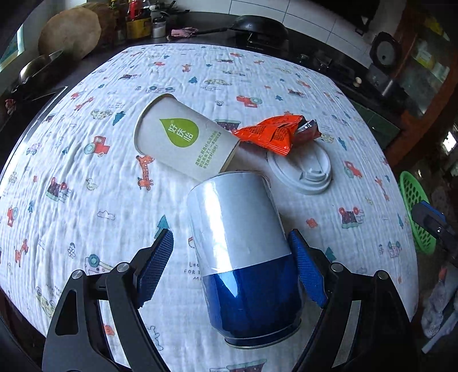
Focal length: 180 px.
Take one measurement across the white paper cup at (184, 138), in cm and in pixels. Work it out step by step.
Real span ≈ 5.3 cm
Edges: (167, 165), (200, 114)
Span in the image = √((200 − 167)² + (165 − 114)²) = 61 px
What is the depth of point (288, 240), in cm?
10.7
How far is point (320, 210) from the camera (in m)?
0.186
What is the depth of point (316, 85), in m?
0.413
